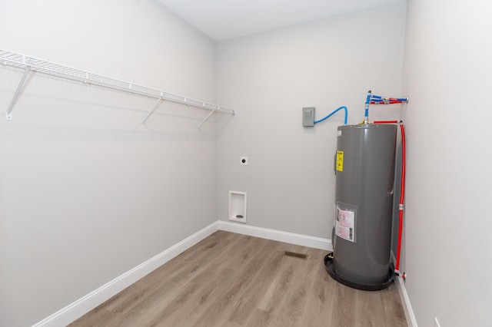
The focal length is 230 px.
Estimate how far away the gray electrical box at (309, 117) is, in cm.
273.8
